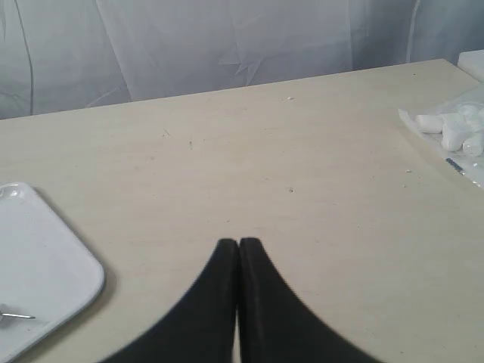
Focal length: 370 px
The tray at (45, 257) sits 0.323m from the gripper's fingertips.
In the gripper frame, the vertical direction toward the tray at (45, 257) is down.
